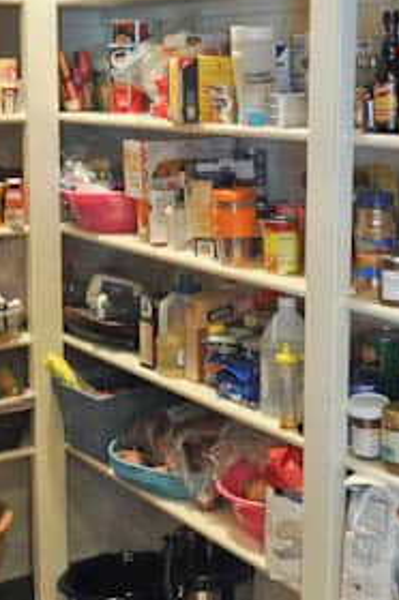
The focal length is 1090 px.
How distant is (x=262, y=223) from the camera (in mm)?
2473

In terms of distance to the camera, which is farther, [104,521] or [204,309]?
[104,521]

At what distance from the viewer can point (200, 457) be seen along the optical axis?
2854mm

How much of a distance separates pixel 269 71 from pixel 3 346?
124 cm

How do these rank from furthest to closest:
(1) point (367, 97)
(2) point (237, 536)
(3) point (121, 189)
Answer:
(3) point (121, 189) → (2) point (237, 536) → (1) point (367, 97)

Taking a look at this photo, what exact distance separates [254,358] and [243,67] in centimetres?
67

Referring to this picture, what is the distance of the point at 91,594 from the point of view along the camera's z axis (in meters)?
3.24

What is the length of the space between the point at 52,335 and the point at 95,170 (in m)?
0.51

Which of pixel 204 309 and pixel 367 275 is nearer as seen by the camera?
pixel 367 275

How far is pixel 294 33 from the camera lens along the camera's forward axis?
2.60 metres

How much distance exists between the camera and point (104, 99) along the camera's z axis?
310 centimetres

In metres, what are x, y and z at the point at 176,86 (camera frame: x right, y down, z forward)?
(-0.05, -0.50, 2.51)

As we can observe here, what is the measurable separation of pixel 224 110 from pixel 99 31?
3.50 feet

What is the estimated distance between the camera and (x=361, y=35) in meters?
2.41

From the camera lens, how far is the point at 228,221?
2.49m

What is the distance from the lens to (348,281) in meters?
2.14

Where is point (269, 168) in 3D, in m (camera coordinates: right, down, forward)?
(0.18, -0.34, 2.76)

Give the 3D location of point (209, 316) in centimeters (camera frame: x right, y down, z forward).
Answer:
(2, 4, 270)

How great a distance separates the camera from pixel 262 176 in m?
2.74

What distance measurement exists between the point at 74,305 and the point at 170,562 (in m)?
0.81

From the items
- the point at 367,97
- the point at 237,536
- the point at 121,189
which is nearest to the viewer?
the point at 367,97

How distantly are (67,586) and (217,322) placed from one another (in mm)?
1084

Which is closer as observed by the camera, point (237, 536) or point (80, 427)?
point (237, 536)
